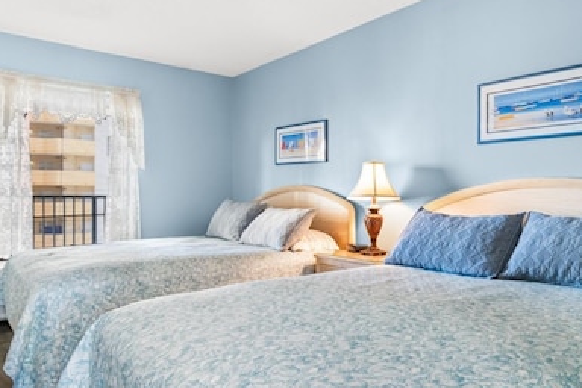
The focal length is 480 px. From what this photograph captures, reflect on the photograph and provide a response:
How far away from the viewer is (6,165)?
405 cm

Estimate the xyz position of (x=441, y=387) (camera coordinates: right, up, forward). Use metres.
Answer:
(0.30, -0.38, 0.93)

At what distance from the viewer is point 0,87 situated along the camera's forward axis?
13.2 ft

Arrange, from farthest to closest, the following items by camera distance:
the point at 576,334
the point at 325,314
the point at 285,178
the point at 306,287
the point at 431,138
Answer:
1. the point at 285,178
2. the point at 431,138
3. the point at 306,287
4. the point at 325,314
5. the point at 576,334

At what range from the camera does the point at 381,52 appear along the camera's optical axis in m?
3.43

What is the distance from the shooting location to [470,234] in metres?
2.28

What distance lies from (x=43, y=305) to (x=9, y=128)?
2118mm

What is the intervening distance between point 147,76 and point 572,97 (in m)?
3.74

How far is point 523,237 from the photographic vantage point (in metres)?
2.12

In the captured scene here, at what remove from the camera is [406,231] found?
2.62 m

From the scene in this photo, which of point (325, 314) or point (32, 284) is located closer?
point (325, 314)

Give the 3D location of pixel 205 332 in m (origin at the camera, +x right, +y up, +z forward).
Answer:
(-0.23, -0.39, 1.38)

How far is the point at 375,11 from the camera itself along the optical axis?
10.9 ft

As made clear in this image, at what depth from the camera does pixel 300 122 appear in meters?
4.24

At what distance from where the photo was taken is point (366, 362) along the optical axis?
1.08 meters

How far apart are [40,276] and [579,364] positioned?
8.45 ft

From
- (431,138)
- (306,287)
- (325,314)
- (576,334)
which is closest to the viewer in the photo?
(576,334)

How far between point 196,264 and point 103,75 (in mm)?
2364

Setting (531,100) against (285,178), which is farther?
(285,178)

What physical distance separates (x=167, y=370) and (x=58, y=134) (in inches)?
470

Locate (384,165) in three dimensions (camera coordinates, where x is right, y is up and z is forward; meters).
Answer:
(0.66, 0.20, 3.31)

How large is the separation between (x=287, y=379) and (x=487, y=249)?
149 centimetres

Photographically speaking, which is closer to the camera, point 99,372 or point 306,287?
point 99,372
